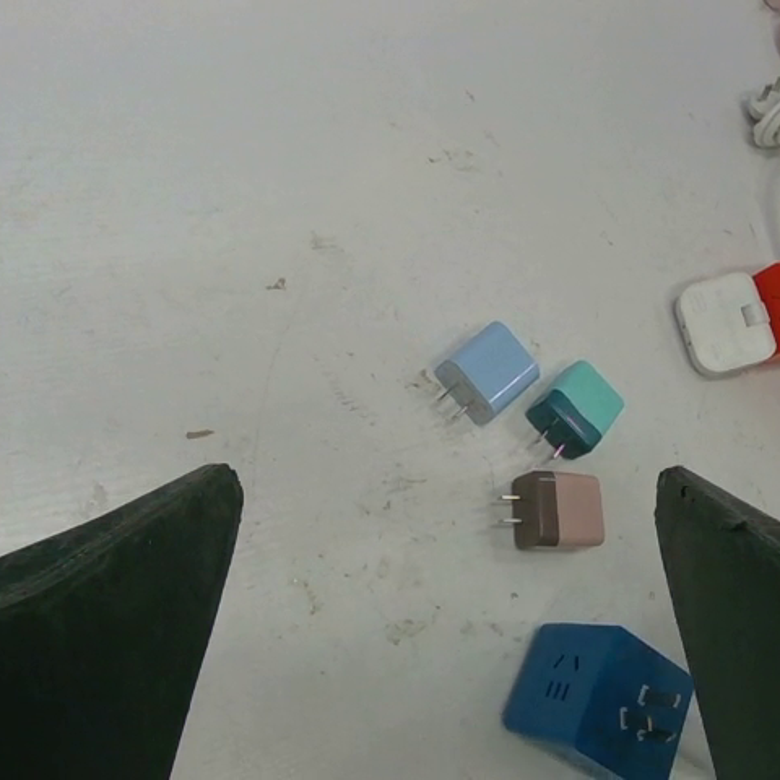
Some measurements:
**How far is the blue cubic plastic socket located at column 600, row 699 in front of your fingers, counting only the gripper's forward direction in inches?**
Roughly 0.6 in

**How far left or right of the fingertips is the blue cubic plastic socket located at column 600, row 699 in inches?**
2.5 in right

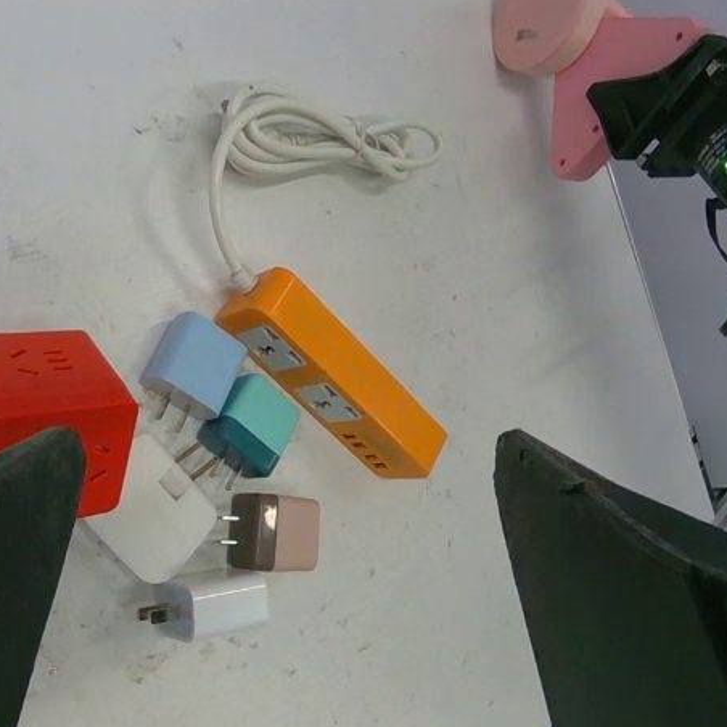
**How far is the red cube socket located at column 31, row 381 in front of your fingers, counting only the gripper's forward direction in inches?**
Roughly 3.2 in

**How far left or right of the fingertips is the red cube socket located at column 31, row 381 in inches?**
4.1 in left

